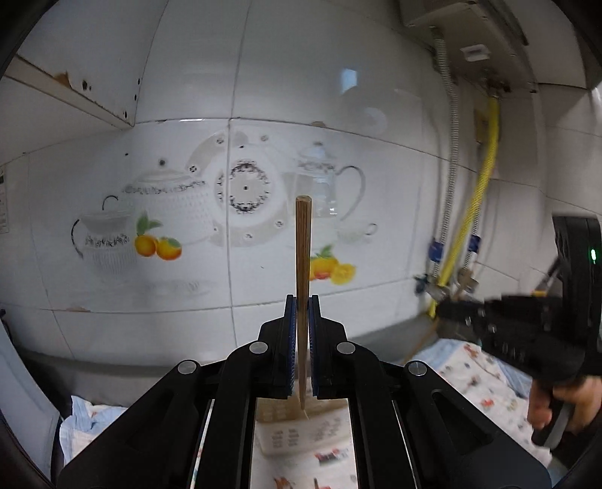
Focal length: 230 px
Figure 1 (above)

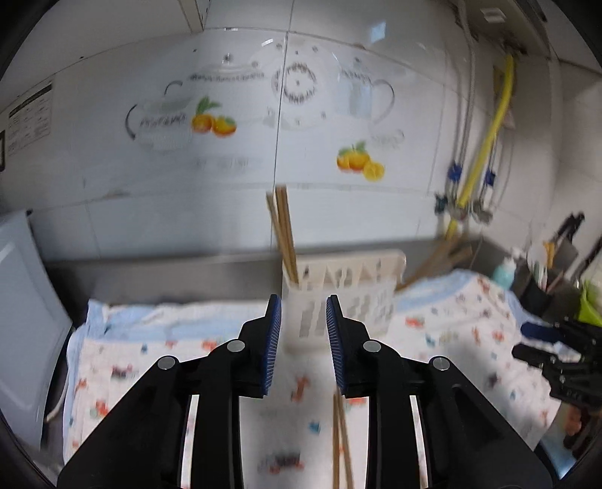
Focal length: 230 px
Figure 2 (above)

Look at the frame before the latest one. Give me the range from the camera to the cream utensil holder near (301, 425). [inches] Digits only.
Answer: 8.7
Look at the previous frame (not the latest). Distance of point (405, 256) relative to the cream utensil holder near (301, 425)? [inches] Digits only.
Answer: 13.4
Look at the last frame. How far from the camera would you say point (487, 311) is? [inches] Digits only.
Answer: 16.8
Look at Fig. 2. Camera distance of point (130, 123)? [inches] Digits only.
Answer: 9.1
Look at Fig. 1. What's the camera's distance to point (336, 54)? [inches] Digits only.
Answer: 10.1
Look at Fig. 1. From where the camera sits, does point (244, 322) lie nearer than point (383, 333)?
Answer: yes
